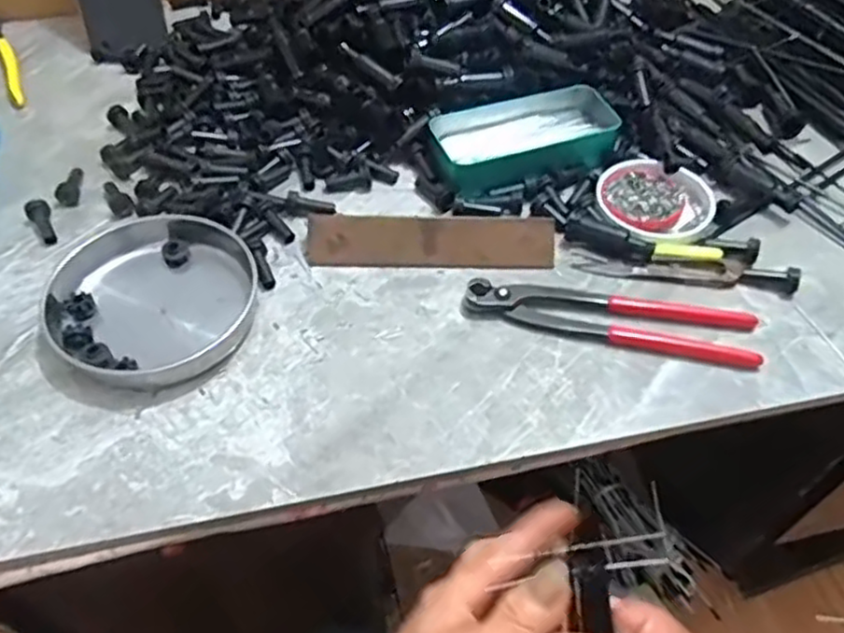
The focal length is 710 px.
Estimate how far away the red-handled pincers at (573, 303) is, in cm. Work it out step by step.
Opposite edges: (462, 303), (761, 354)
True span ≈ 20.6 cm
Span in pixels = sqrt((761 - 462)^2 + (354 - 303)^2) = 303 px
Distance = focal length * true span / span in pixels = 710 * 20.6 / 303 = 48.3 cm
